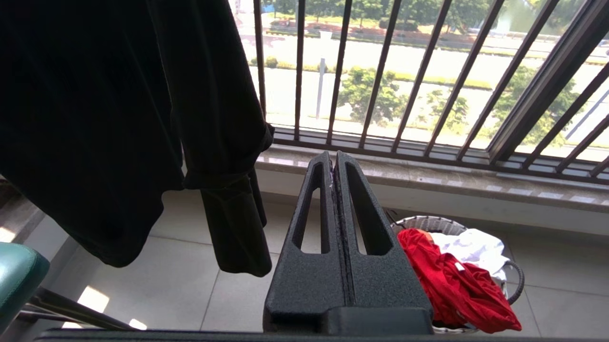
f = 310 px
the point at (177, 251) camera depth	50.1 in
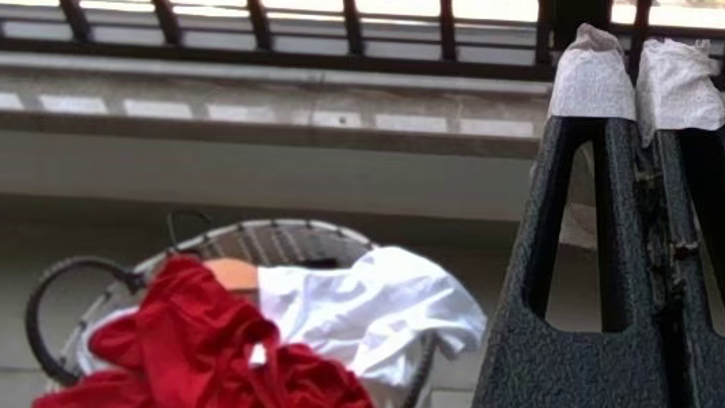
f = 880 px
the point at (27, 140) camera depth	55.1 in
